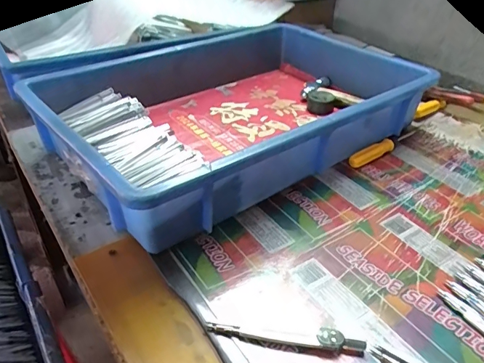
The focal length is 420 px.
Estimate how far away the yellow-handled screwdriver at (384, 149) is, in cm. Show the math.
Opposite edges: (349, 165), (413, 132)
Actual span across the line of sight ~ 8.9 cm
Span in the image = sqrt((413 - 349)**2 + (165 - 132)**2) = 72 px
Depth = focal length * actual span / span in the image = 420 * 8.9 / 72 = 51.9 cm
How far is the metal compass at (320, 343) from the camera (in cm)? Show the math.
Opposite edges: (204, 323), (366, 344)
Actual span across the line of sight ~ 11.6 cm
Span in the image = sqrt((366 - 204)**2 + (344 - 323)**2) = 163 px
Depth = focal length * actual span / span in the image = 420 * 11.6 / 163 = 29.9 cm
